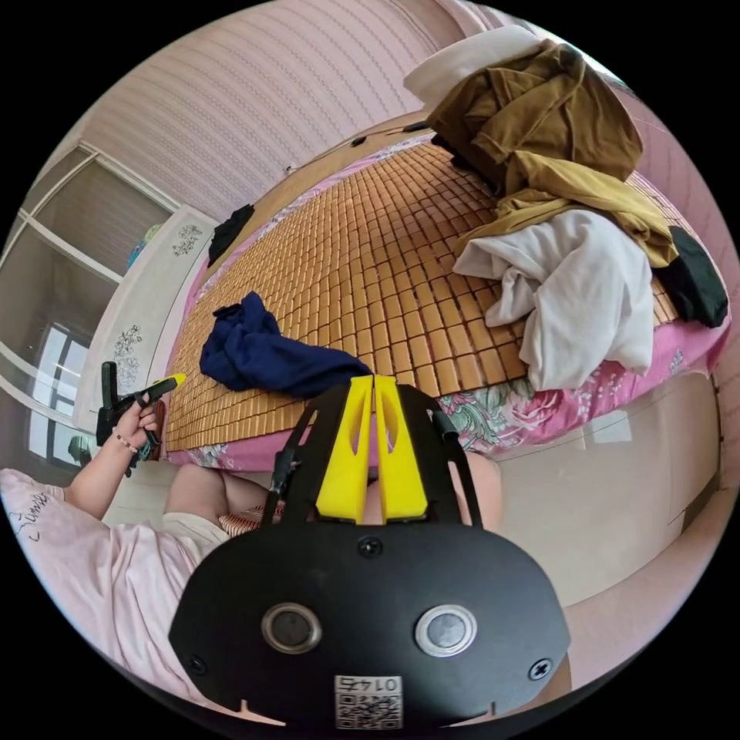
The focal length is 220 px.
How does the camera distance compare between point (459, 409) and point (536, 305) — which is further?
point (459, 409)

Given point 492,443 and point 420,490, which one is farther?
point 492,443

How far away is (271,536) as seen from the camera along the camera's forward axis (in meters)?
0.04

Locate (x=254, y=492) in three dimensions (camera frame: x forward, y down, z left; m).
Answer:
(0.627, 0.395, 0.407)

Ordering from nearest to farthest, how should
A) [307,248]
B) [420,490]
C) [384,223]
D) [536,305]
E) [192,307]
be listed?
1. [420,490]
2. [536,305]
3. [384,223]
4. [307,248]
5. [192,307]

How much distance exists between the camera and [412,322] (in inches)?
10.94

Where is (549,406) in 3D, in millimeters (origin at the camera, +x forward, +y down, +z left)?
(190, 31, -194)

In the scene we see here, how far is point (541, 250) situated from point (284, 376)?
366 millimetres

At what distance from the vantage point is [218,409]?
0.46 metres

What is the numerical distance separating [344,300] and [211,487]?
0.62 meters

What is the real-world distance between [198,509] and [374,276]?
2.071ft

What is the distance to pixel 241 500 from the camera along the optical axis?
22.62 inches

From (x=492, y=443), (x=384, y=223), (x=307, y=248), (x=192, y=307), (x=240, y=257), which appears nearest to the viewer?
(x=492, y=443)

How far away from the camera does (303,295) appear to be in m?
0.42

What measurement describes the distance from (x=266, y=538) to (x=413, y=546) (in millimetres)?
38

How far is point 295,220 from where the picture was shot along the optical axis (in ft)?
2.06

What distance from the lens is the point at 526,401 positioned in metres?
0.20

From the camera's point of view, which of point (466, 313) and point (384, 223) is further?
point (384, 223)

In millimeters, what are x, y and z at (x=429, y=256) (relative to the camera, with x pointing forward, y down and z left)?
(299, -189, -89)

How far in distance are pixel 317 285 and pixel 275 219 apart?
0.73 meters

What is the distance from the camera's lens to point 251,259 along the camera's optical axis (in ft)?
2.31

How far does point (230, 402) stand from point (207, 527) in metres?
0.29

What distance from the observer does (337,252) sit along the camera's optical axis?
16.48 inches
